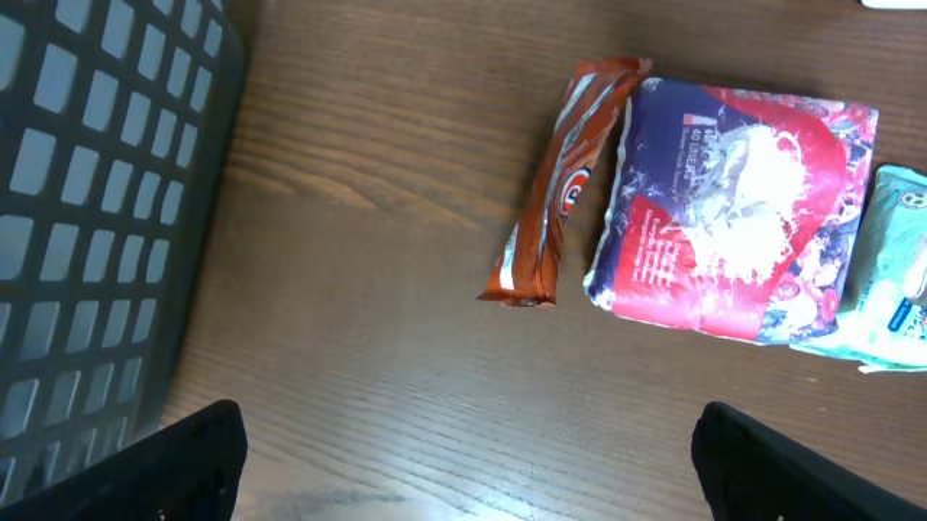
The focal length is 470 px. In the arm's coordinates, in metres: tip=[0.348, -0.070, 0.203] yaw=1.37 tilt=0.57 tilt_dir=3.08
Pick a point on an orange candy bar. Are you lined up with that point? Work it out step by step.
Orange candy bar: pixel (565, 180)
Spot straight below the gripper: (495, 349)
Offset right in the image ≈ 0.043 m
Offset up in the image ≈ 0.105 m
Image right, in the arm's axes = (cos(yaw), sin(yaw)) = (cos(1.37), sin(1.37)) = (0.199, 0.980)
Image up, in the arm's axes = (-sin(yaw), cos(yaw)) = (-0.980, 0.199)
Move = offset right * image right + offset up * image up = 0.043 * (0.199, 0.980) + 0.105 * (-0.980, 0.199) = (-0.094, 0.063) m
Target = tip + move = (0.348, -0.070) + (-0.094, 0.063) = (0.254, -0.007) m
Length of the move = sqrt((-0.094)^2 + 0.063^2) = 0.113 m
Lined up (within 0.02 m)? 0.113 >= 0.02, so no
